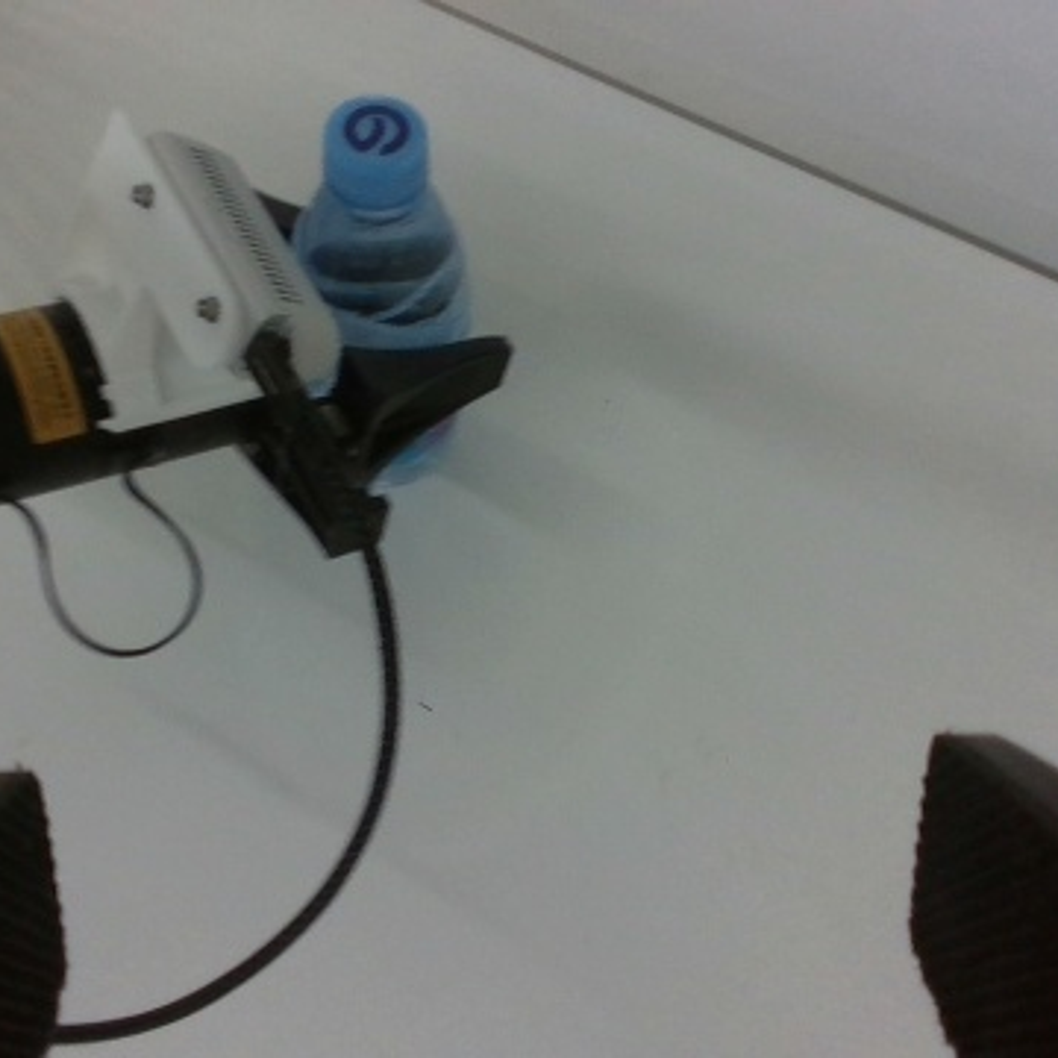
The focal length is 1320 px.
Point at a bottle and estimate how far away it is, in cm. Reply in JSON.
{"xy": [374, 236], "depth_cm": 43.1}
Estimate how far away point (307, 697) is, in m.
0.479
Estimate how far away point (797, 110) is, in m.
0.642
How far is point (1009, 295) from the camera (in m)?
0.562
